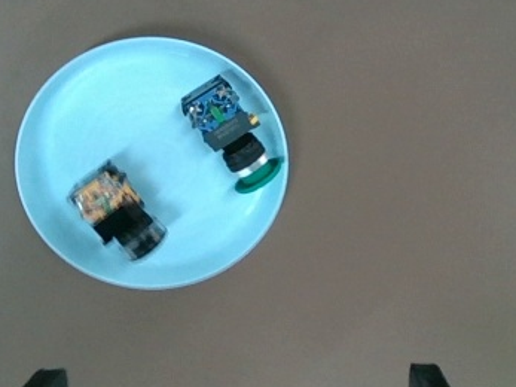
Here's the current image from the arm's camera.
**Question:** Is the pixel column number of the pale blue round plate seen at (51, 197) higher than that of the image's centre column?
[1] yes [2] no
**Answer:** 2

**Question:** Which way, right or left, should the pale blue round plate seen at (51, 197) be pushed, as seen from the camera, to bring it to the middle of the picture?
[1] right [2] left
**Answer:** 1

